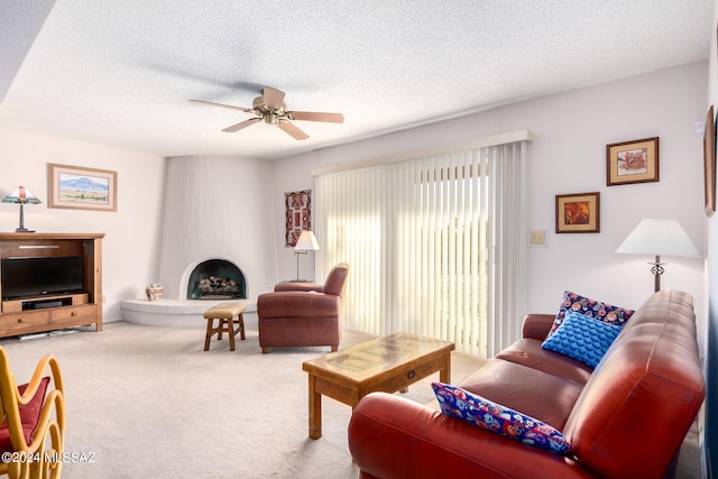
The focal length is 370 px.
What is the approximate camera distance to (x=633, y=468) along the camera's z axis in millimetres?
903

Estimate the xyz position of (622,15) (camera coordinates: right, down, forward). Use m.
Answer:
(1.52, -1.29, 2.16)

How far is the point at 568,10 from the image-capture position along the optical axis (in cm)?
211

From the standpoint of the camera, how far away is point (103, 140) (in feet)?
16.3

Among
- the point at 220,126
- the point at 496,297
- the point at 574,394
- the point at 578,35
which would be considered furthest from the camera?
the point at 220,126

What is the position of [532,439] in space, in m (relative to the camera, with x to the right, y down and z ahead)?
(0.49, 0.57, 1.07)

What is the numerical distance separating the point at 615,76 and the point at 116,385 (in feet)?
15.5

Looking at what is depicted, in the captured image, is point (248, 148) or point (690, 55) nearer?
point (690, 55)

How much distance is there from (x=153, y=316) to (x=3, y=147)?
8.82 feet

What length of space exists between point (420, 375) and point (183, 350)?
2.79 m

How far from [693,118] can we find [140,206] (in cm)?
652

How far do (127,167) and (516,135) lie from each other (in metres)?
5.30

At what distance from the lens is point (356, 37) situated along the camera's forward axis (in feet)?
7.88

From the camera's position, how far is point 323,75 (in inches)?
117

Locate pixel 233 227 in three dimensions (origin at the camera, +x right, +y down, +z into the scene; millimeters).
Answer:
(-2002, -198, 6000)

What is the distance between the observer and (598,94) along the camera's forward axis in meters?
3.12

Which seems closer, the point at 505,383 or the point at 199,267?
the point at 505,383

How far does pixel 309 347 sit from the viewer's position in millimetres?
4090

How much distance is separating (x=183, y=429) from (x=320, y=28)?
2633mm

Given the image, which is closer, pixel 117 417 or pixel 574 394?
pixel 574 394

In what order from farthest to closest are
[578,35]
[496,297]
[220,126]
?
[220,126] → [496,297] → [578,35]

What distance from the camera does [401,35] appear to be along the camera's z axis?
2.38m

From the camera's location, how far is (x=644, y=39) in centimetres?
243
